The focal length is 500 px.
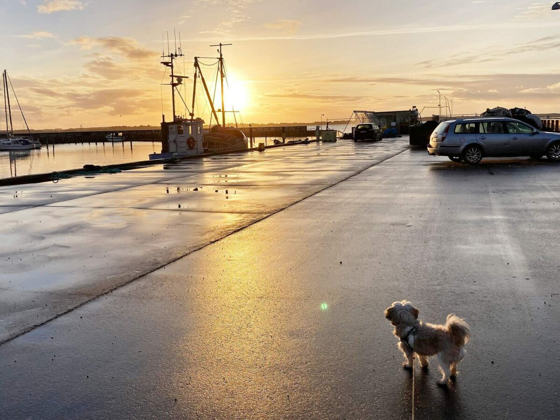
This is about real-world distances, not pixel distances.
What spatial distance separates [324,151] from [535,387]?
1277 inches

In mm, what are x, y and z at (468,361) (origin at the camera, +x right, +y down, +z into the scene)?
(1466, 1176, 3891)

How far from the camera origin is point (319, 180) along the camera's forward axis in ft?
56.3

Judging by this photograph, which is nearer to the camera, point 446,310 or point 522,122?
point 446,310

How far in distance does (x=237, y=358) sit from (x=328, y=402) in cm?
95

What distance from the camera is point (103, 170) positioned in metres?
23.6

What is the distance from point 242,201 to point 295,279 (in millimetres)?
6773

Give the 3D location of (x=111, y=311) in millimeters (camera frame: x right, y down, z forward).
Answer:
(-1727, 1044, 5129)

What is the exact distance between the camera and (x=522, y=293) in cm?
534

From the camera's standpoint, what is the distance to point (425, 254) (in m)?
7.00

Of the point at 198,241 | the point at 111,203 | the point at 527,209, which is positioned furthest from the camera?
the point at 111,203

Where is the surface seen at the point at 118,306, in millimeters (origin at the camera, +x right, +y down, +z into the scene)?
(-1707, 1017, 5289)

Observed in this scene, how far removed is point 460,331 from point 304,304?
1.97 meters

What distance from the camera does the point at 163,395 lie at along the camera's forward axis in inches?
137

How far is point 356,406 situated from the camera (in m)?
3.29

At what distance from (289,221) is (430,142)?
43.9ft

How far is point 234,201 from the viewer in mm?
12586

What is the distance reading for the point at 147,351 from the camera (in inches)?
165

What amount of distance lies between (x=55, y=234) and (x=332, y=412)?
294 inches

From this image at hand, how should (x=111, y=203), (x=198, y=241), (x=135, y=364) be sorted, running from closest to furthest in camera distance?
(x=135, y=364)
(x=198, y=241)
(x=111, y=203)

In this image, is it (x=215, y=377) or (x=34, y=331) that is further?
(x=34, y=331)

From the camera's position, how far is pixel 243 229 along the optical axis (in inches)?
362

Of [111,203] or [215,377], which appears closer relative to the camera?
[215,377]
